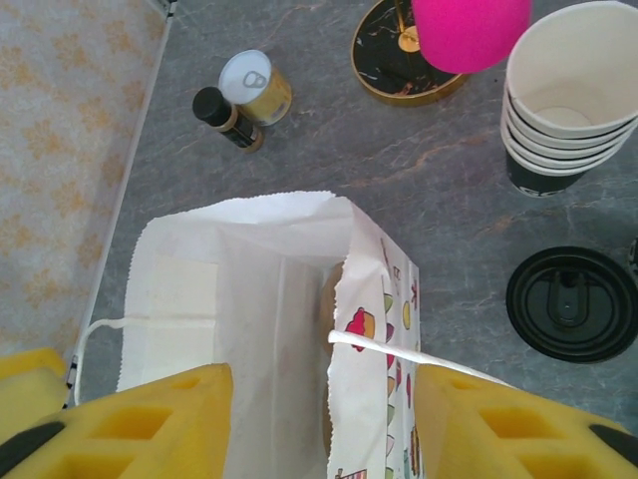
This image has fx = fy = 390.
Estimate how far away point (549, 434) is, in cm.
6.4
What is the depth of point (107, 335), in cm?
56.1
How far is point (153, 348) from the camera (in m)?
0.227
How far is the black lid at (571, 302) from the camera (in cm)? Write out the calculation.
Real size ≈ 9.0 cm
Opposite edges: (571, 246), (571, 361)
Size in the image = 361 - 246 = 115 px
Distance from the camera = focal length · real size / size in the image = 390 · 9.0 / 115 = 30.5 cm
